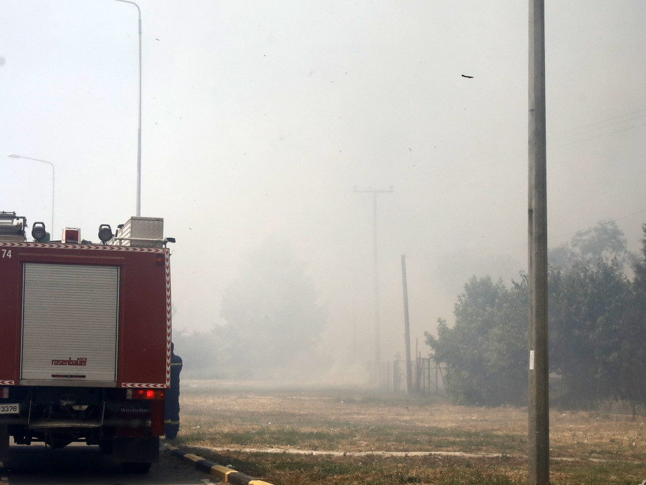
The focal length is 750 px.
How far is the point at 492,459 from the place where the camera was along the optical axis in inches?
563

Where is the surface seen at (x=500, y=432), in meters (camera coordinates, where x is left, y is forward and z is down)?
(-5.26, 21.94, 5.63)

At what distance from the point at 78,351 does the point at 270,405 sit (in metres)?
23.7

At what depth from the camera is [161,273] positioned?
11045 millimetres

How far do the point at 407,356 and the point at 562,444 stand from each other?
30.6 m

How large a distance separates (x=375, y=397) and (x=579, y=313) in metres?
13.6

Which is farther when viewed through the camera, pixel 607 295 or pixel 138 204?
pixel 607 295

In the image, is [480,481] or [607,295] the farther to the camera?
[607,295]

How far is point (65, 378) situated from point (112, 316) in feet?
3.44

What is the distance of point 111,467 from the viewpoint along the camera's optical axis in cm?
1244

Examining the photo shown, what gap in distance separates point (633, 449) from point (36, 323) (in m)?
13.9

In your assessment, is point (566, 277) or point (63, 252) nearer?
point (63, 252)

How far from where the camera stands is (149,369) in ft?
35.5

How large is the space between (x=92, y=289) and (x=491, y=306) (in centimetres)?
3184

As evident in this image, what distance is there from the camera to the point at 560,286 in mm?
34523

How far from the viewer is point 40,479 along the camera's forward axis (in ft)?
35.6

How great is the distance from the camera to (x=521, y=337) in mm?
35007

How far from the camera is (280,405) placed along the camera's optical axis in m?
33.9

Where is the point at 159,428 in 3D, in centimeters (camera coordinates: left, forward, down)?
(239, 1099, 273)

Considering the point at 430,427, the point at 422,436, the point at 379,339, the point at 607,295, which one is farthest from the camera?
the point at 379,339

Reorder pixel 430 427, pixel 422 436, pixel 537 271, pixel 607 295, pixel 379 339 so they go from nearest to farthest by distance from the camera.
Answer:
1. pixel 537 271
2. pixel 422 436
3. pixel 430 427
4. pixel 607 295
5. pixel 379 339

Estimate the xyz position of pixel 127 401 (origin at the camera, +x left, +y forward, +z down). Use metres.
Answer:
(2.82, 10.85, 2.29)

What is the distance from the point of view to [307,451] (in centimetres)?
1459
